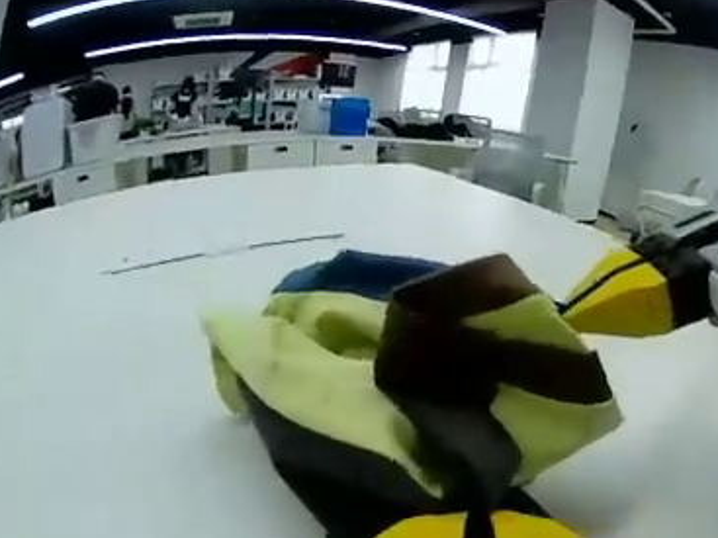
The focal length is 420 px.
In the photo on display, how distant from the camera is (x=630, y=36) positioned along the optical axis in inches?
135.50

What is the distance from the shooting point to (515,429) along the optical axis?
12.8 cm

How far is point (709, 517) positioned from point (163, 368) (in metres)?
0.333

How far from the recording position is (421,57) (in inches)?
250.26

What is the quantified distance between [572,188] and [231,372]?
4.481 metres

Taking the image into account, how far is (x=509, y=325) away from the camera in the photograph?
126mm

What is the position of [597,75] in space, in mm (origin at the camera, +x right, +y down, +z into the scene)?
(2314, -2186, 3508)

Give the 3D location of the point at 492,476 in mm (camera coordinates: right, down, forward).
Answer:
(39, 65, 112)

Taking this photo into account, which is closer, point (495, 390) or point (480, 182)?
point (495, 390)

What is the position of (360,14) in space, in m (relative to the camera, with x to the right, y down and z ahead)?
(-0.257, -3.948, 5.578)

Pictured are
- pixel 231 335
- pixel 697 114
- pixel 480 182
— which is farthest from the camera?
pixel 697 114

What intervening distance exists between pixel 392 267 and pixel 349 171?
83.4cm

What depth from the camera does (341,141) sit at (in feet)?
8.043

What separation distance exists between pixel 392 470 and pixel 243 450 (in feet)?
0.336

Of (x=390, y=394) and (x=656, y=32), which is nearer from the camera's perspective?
(x=390, y=394)

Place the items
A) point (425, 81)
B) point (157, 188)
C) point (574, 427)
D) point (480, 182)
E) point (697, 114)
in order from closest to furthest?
point (574, 427), point (157, 188), point (480, 182), point (697, 114), point (425, 81)

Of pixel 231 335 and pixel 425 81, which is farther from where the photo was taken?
pixel 425 81

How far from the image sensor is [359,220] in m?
0.578

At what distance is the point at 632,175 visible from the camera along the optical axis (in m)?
4.185

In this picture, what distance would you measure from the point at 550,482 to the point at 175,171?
5133 millimetres

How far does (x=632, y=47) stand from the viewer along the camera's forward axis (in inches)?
154.01

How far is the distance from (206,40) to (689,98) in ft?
22.471

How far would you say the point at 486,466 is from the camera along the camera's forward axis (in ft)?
0.372
